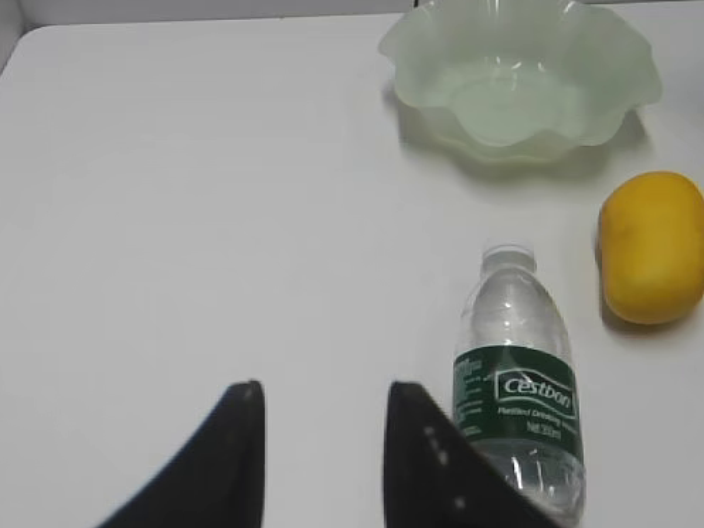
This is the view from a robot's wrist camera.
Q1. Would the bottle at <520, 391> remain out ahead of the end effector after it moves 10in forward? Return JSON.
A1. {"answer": false}

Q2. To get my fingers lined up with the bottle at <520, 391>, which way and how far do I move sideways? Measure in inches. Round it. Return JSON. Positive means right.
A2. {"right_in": 4}

